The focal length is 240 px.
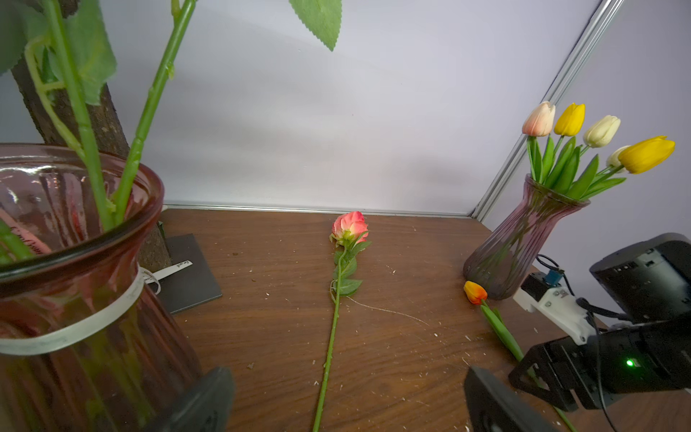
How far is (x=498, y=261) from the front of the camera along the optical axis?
1.512ft

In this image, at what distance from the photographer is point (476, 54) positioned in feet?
1.770

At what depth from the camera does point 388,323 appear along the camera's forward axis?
1.227ft

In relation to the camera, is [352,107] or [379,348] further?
[352,107]

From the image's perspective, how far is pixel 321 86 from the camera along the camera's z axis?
18.37 inches

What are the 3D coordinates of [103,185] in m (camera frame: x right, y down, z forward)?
(-0.117, -0.022, 0.117)

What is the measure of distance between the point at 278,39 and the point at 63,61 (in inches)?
15.32

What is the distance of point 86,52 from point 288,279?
0.322 m

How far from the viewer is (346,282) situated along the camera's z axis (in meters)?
0.411

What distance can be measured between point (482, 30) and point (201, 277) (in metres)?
0.698

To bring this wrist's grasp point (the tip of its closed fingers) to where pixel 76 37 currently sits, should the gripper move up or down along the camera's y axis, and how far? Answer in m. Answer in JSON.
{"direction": "up", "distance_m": 0.125}

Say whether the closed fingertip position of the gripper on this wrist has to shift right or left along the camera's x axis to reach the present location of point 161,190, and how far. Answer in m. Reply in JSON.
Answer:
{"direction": "left", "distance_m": 0.091}

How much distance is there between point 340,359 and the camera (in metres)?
0.310

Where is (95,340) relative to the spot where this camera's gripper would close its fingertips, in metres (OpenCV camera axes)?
(-0.122, -0.003, 0.021)

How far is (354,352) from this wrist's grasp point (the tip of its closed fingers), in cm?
24.7

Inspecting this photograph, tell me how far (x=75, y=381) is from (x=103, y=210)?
0.079 meters

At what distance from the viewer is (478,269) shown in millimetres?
488

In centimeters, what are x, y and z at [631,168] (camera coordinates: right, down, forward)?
(37.6, -8.2, 31.9)

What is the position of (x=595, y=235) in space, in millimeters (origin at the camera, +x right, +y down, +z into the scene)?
(591, 2, 573)

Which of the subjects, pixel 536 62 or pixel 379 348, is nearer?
pixel 379 348

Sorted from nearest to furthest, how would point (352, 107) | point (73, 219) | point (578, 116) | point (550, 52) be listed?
1. point (73, 219)
2. point (578, 116)
3. point (352, 107)
4. point (550, 52)

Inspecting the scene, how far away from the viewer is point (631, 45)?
54.1 centimetres

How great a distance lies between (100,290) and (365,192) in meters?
0.571

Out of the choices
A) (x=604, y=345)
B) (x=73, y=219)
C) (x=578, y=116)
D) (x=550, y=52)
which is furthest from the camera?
(x=550, y=52)

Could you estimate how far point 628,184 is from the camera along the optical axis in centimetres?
52.8

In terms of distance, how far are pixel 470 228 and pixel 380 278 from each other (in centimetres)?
43.0

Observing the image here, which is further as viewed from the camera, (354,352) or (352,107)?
(352,107)
